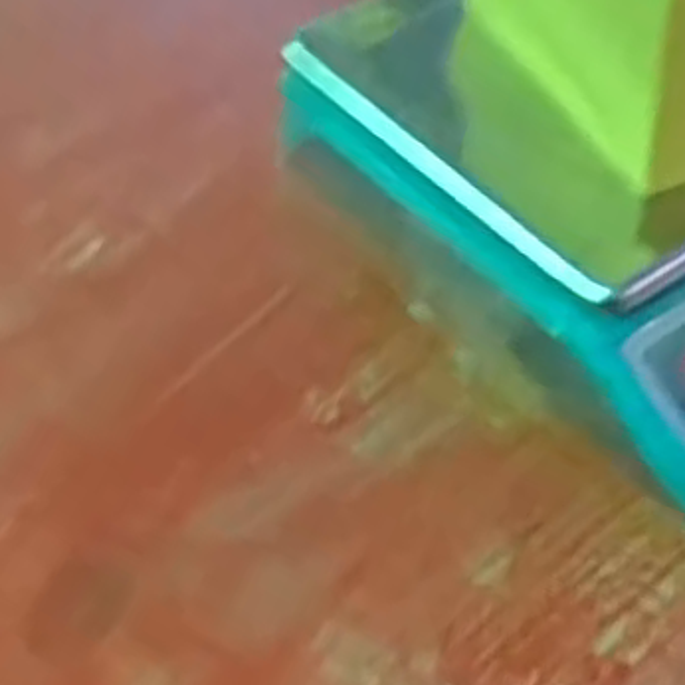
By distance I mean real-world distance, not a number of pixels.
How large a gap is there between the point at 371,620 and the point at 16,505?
17.1 cm

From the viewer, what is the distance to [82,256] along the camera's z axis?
646mm

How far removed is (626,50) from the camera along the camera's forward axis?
47.2 centimetres

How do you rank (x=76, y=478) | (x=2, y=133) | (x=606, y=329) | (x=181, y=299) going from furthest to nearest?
1. (x=2, y=133)
2. (x=181, y=299)
3. (x=76, y=478)
4. (x=606, y=329)

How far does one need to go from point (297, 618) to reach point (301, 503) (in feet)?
0.19

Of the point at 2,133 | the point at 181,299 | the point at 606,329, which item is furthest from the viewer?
the point at 2,133

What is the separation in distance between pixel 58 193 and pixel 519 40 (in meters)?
0.28

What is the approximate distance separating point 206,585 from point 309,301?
157mm

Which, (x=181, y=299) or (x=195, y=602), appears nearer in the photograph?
(x=195, y=602)

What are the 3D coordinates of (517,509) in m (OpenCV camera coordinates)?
(0.078, 0.075, 0.514)

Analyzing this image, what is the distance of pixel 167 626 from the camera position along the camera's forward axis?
0.49 m

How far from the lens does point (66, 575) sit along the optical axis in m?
0.51

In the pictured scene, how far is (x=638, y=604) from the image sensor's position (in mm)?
479

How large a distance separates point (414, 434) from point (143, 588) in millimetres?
142

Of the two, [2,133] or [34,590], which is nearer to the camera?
[34,590]

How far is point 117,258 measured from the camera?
63.8 cm

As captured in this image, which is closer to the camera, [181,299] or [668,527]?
[668,527]

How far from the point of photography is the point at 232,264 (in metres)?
0.62

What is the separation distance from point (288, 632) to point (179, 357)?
160mm

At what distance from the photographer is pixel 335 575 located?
1.635 ft

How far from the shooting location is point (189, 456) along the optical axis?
54.3 cm

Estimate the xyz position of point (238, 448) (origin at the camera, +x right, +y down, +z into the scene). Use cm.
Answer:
(-4.7, 4.9, 54.4)

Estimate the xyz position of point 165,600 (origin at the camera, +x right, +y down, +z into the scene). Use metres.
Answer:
(-0.075, 0.110, 0.501)
